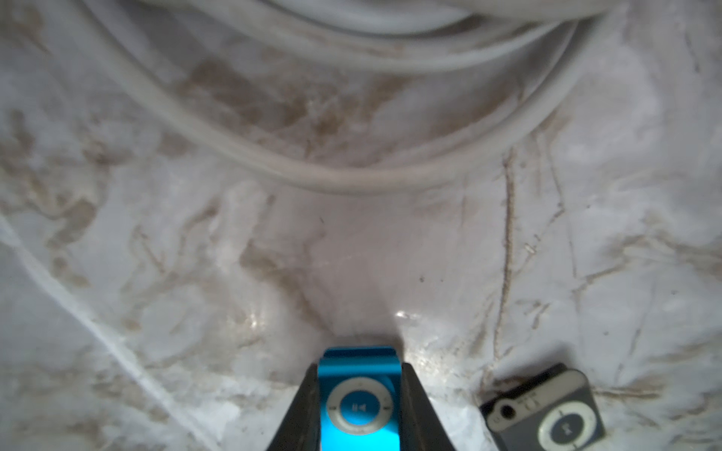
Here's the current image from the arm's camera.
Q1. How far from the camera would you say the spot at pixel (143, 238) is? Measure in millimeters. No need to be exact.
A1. 82 millimeters

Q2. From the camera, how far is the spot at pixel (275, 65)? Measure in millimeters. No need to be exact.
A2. 71 millimeters

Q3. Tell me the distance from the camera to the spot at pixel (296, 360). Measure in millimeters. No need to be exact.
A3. 96 millimeters

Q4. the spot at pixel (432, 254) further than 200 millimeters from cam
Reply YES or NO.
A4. NO

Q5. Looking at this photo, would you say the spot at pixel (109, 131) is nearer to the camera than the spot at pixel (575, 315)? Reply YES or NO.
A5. YES

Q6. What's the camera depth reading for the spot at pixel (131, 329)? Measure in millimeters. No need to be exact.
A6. 89 millimeters

